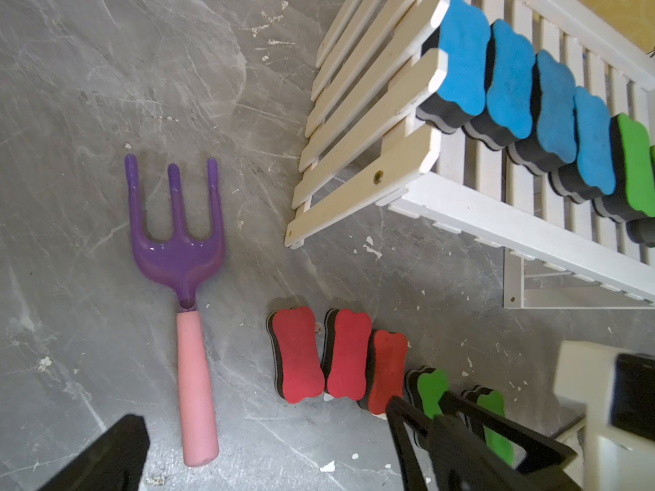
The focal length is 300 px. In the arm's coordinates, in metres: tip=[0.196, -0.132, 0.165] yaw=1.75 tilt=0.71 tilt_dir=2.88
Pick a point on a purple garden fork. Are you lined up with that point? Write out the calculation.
Purple garden fork: at (192, 374)
Where the gripper would land, going straight down: (215, 360)
Error right in the image ≈ -0.019 m
Error up in the image ≈ -0.005 m
Image right, in the arm's axes = (cos(yaw), sin(yaw)) = (cos(1.75), sin(1.75)) = (-0.178, 0.984)
Image up, in the arm's axes = (-sin(yaw), cos(yaw)) = (-0.984, -0.178)
Move = error right * image right + error up * image up = -0.019 * (-0.178, 0.984) + (-0.005) * (-0.984, -0.178) = (0.008, -0.018) m
New position = tip + move = (0.196, -0.132) + (0.008, -0.018) = (0.204, -0.150) m
Distance to move = sqrt(0.008^2 + (-0.018)^2) = 0.01970 m
Lined up (within 0.02 m)? 0.01970 < 0.02, so yes
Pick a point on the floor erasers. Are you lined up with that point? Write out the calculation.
Floor erasers: at (346, 355)
Where the gripper would land, going straight down: (215, 360)
Error right in the image ≈ 0.111 m
Error up in the image ≈ 0.001 m
Image right, in the arm's axes = (cos(yaw), sin(yaw)) = (cos(1.75), sin(1.75)) = (-0.178, 0.984)
Image up, in the arm's axes = (-sin(yaw), cos(yaw)) = (-0.984, -0.178)
Move = error right * image right + error up * image up = 0.111 * (-0.178, 0.984) + 0.001 * (-0.984, -0.178) = (-0.021, 0.109) m
New position = tip + move = (0.196, -0.132) + (-0.021, 0.109) = (0.175, -0.023) m
Distance to move = sqrt((-0.021)^2 + 0.109^2) = 0.111 m
Lined up (within 0.02 m)? 0.111 >= 0.02, so no
